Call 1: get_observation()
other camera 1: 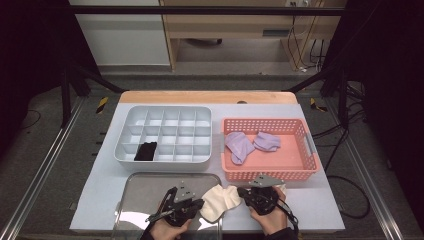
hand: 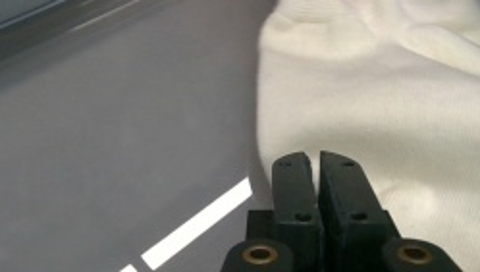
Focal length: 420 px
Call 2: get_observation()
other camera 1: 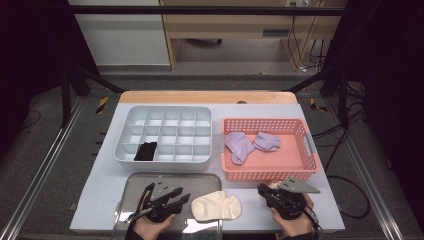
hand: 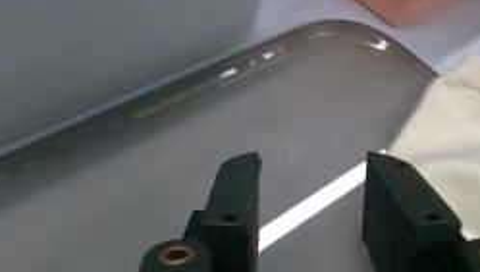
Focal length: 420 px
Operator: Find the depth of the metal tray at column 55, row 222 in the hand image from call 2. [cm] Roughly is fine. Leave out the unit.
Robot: 14
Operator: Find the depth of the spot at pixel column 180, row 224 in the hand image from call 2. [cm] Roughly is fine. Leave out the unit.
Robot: 14
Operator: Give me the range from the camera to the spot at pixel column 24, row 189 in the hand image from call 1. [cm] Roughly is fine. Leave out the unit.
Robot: 12
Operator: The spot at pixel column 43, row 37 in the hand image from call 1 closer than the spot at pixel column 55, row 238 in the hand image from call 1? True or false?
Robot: False.
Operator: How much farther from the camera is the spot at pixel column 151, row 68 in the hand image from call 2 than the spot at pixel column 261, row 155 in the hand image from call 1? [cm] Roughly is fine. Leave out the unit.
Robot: 6
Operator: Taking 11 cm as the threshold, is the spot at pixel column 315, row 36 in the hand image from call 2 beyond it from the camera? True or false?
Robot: True.
